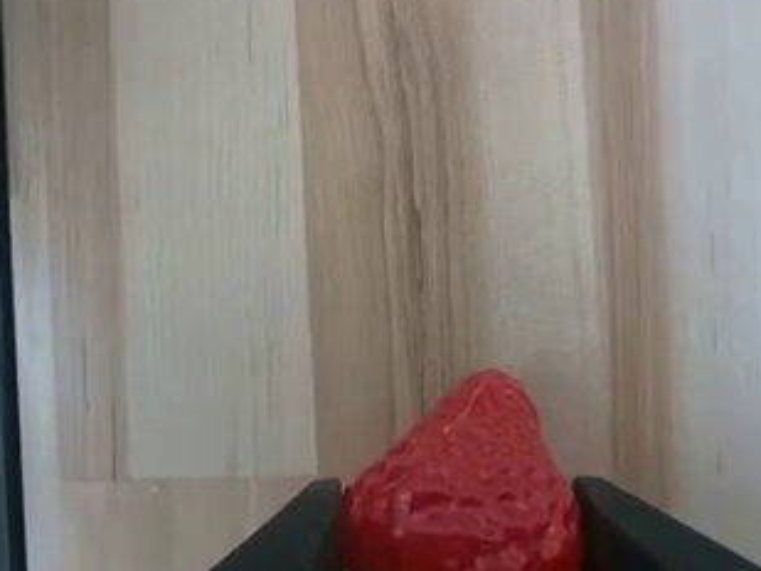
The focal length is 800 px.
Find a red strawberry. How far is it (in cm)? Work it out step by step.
Pixel: (464, 527)
Endpoints: (348, 492), (570, 492)
Size in pixels = 570 - 348 = 222 px
Actual size ~ 2.6 cm
Distance from the camera = focal length * actual size / size in pixels = 800 * 2.6 / 222 = 9.4 cm
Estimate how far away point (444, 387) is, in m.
0.12
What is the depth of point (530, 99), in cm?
11.7
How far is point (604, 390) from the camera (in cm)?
11.4
